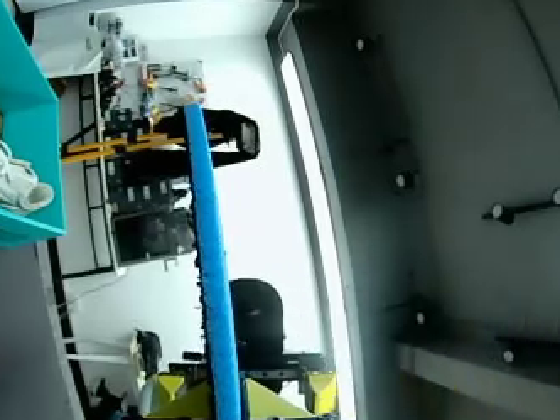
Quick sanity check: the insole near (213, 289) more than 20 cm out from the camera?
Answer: No
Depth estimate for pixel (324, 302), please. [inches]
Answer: Its depth is about 132.1 in.
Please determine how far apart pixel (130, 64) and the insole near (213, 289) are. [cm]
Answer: 362.6 cm or so.
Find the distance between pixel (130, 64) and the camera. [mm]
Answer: Somewhere near 3088 mm.
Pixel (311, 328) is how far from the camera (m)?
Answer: It's 3.312 m away.
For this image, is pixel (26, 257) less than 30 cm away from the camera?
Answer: No
